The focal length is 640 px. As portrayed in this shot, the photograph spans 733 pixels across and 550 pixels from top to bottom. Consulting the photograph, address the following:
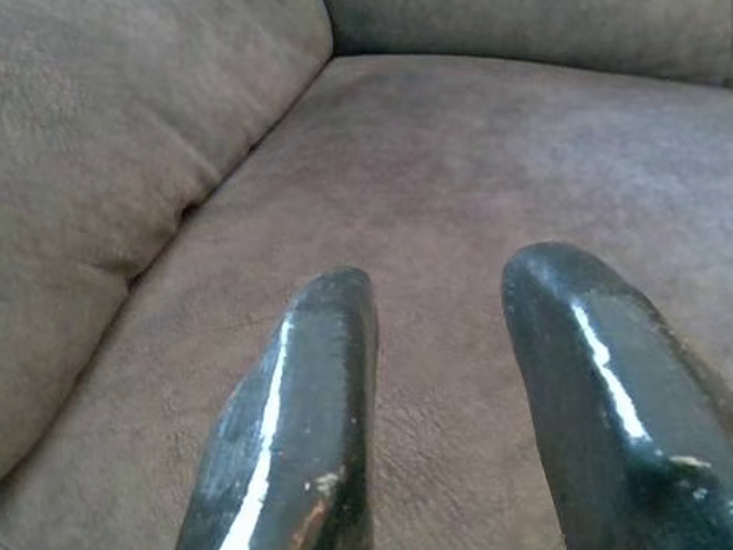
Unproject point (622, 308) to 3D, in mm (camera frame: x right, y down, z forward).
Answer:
(29, 4, 72)

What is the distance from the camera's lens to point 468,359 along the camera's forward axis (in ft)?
0.882

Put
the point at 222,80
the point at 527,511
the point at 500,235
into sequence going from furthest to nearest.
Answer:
the point at 222,80
the point at 500,235
the point at 527,511

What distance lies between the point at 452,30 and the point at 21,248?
0.424m

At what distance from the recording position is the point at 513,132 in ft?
1.367

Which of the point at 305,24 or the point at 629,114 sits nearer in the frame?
the point at 629,114

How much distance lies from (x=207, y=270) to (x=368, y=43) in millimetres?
343

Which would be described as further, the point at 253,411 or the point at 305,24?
the point at 305,24

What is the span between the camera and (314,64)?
1.737 ft

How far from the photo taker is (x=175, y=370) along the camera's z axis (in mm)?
271

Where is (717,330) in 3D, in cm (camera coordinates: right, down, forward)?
(15.5, 2.4, 27.8)

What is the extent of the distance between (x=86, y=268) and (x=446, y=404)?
0.526 feet

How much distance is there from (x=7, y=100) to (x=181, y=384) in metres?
0.137

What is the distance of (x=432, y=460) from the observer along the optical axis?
24.2 cm

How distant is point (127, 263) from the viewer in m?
0.293

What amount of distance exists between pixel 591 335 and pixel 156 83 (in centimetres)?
32.2

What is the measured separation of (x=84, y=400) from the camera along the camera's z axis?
0.262 meters

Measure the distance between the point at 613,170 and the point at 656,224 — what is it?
0.057 m

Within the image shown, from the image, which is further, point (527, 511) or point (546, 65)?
point (546, 65)

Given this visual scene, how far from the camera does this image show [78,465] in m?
0.246

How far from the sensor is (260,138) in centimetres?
42.9

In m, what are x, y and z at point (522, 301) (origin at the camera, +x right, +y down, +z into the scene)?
(0.023, 0.004, 0.092)

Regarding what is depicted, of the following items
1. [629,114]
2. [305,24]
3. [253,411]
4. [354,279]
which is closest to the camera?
[253,411]
